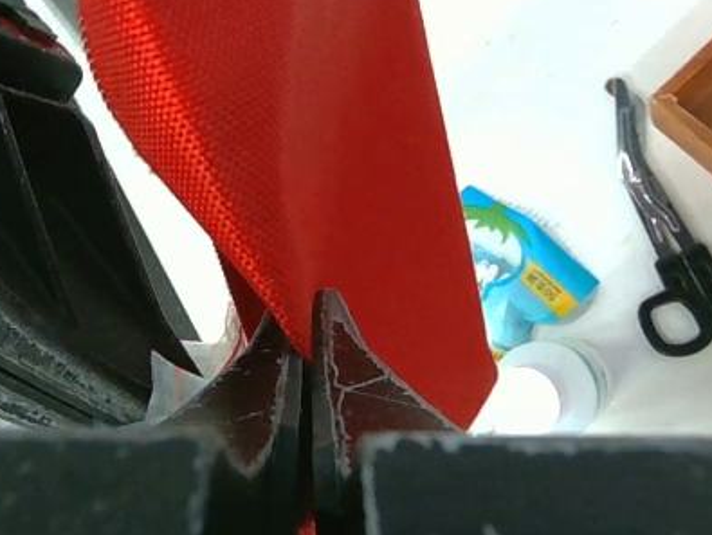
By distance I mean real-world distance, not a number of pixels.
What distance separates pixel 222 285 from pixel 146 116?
38.7 centimetres

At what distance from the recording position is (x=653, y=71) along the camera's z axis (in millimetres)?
371

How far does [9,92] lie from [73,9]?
0.492 m

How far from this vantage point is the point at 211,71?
10.0 centimetres

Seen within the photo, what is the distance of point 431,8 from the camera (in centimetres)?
42.9

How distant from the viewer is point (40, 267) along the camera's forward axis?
0.123 m

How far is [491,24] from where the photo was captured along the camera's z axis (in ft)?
1.346

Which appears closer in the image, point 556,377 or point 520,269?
point 556,377

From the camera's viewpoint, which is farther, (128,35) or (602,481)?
(128,35)

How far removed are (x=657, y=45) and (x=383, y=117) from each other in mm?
282

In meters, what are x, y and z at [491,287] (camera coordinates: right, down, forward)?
(0.071, 0.010, 0.376)

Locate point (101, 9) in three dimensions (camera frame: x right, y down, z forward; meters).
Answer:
(-0.035, -0.036, 0.094)

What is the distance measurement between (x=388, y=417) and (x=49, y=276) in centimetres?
7.1

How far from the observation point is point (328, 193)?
13.2 cm

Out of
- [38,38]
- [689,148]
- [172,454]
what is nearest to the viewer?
[172,454]

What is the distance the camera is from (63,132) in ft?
0.480

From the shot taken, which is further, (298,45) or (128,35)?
(298,45)

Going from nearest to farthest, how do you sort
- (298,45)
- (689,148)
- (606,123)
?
1. (298,45)
2. (689,148)
3. (606,123)

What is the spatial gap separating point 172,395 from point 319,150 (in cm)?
5.1

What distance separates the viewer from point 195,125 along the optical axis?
0.322 ft

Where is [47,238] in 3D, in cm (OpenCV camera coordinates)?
(-5.7, -0.5, 12.6)

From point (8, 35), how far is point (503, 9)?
0.335 meters

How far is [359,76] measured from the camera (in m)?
0.139
